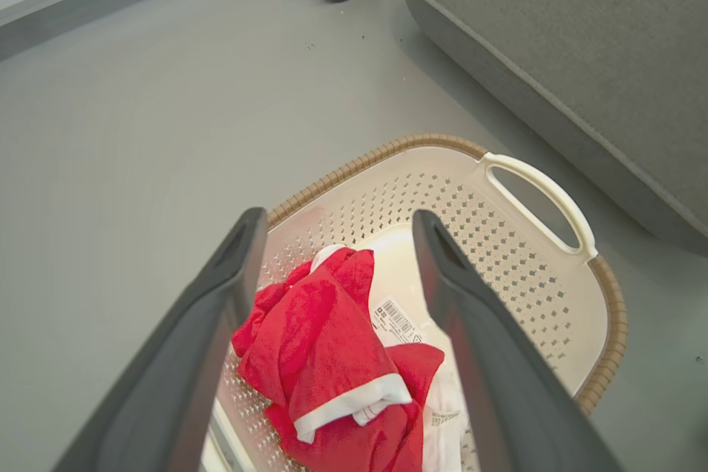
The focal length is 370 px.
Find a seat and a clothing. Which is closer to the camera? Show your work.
Seat: pixel (596, 41), depth ≈ 33.0 cm
Clothing: pixel (321, 346), depth ≈ 27.8 cm
Compare the depths: 27.8 < 33.0
Closer: clothing
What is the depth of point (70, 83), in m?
0.530
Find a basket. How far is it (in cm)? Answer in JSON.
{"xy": [610, 316], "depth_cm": 25.9}
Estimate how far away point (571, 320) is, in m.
0.292
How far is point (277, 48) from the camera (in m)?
0.577
